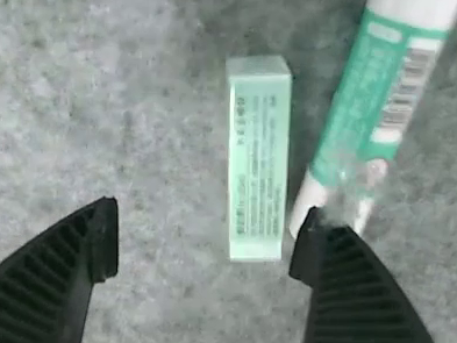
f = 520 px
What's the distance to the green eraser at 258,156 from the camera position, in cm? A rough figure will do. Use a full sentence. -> Looking through the camera, the green eraser at 258,156 is about 15 cm away.
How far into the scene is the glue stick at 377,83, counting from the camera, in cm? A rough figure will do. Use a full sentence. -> The glue stick at 377,83 has a depth from the camera of 13 cm.
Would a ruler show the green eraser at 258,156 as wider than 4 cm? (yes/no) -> No.
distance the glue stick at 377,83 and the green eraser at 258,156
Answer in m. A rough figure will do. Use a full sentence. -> As the crow flies, the glue stick at 377,83 to the green eraser at 258,156 is 0.04 m.
